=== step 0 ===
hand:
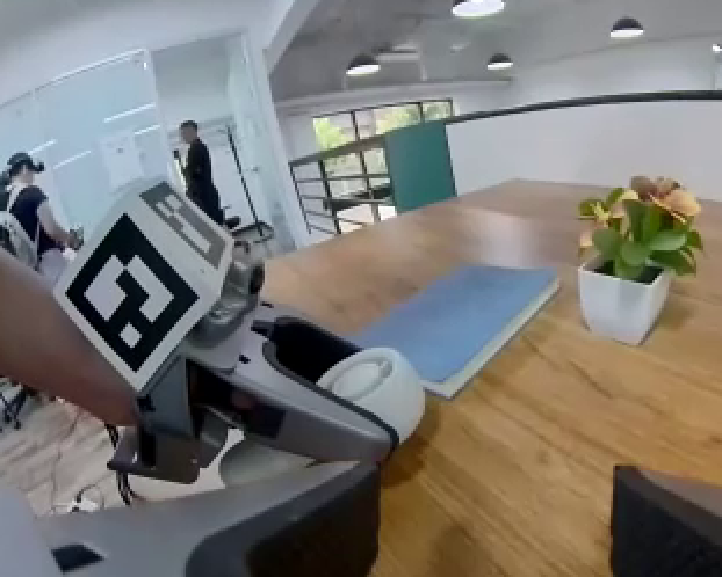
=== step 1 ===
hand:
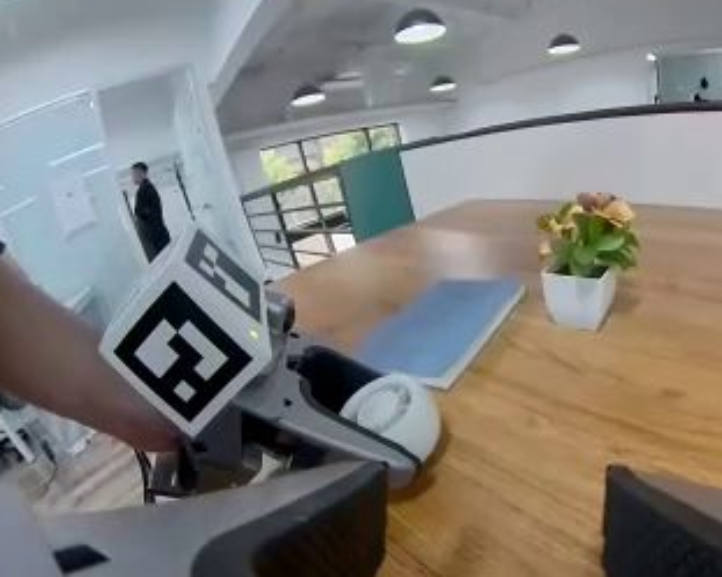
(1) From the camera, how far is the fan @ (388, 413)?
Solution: About 243 mm from the camera.
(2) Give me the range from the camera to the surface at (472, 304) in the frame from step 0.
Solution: 363 mm or so.
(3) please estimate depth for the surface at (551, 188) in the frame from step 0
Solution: Around 792 mm.
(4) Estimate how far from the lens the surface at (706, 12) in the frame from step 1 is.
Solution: 2471 mm.
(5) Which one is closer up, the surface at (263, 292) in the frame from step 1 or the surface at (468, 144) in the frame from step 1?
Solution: The surface at (263, 292) in the frame from step 1, I think.
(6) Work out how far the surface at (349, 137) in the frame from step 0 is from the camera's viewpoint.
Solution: 5606 mm, roughly.
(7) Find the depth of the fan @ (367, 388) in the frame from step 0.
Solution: I'd estimate 215 mm.
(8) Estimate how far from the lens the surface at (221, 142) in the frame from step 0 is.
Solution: The surface at (221, 142) in the frame from step 0 sits about 4821 mm away.
